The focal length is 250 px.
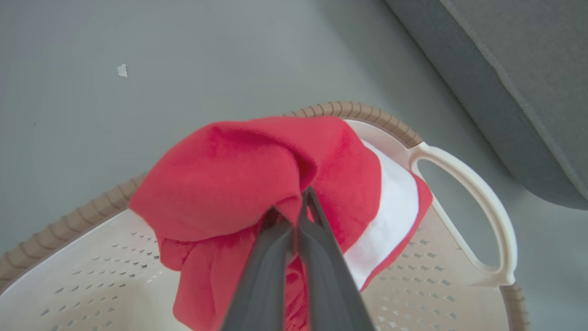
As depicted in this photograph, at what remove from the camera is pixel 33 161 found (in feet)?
0.746

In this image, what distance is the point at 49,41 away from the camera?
25.9cm

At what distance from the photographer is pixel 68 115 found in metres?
0.246

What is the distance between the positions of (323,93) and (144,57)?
0.728ft

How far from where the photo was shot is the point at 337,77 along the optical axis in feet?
1.125

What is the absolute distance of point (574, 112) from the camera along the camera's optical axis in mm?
222

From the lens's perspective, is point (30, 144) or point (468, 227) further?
point (468, 227)

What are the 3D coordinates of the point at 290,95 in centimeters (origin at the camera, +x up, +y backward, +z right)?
(9.2, -31.6, -0.4)

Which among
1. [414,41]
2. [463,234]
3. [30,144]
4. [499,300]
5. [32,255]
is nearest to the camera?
[32,255]

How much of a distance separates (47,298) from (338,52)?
38.7cm

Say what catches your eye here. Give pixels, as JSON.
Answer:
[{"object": "red-and-white clothing", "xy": [229, 173]}]

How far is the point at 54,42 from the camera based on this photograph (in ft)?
0.853

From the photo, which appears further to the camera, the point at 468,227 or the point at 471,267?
the point at 468,227

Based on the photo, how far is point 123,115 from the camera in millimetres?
259

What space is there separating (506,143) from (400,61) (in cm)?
19.0

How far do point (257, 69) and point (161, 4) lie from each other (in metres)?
0.150

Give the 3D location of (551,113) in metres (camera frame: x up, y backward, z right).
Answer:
(0.054, -0.239, 0.273)

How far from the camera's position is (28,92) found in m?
0.241
